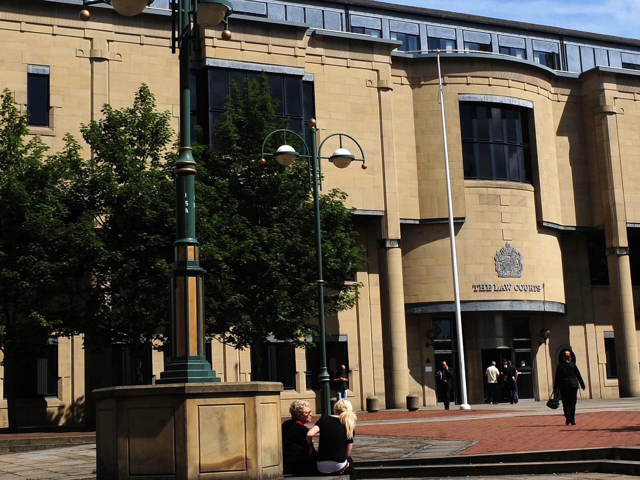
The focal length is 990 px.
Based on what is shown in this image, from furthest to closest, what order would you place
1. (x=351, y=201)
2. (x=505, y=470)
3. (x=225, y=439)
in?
1. (x=351, y=201)
2. (x=505, y=470)
3. (x=225, y=439)

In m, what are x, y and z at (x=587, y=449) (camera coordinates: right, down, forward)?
(4.29, 3.36, 16.16)

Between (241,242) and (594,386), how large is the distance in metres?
22.6

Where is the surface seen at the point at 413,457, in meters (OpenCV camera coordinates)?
(1.62, 3.76, 17.38)

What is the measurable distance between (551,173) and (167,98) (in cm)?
1795

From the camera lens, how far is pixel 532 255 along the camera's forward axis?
42659 millimetres

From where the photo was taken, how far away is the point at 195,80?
124 feet

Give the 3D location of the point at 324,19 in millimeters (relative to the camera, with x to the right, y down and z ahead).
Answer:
(260, -11782, 52738)

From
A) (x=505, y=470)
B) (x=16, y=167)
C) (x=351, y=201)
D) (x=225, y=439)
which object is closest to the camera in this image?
(x=225, y=439)

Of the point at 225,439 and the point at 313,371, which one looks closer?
the point at 225,439

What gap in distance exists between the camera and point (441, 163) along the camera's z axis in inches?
1646

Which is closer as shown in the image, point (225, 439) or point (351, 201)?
point (225, 439)

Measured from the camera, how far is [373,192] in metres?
40.0

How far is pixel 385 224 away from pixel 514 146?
7.64 metres

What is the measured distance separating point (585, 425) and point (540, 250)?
21.1 m

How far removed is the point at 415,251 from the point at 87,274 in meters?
15.3

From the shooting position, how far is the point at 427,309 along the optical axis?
4119 centimetres

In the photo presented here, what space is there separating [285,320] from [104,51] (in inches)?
497

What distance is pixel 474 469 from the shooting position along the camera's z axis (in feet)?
53.5

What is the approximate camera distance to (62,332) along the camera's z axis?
29.3 meters

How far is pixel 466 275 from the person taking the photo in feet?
136

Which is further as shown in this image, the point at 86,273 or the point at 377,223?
the point at 377,223

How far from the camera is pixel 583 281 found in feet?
153
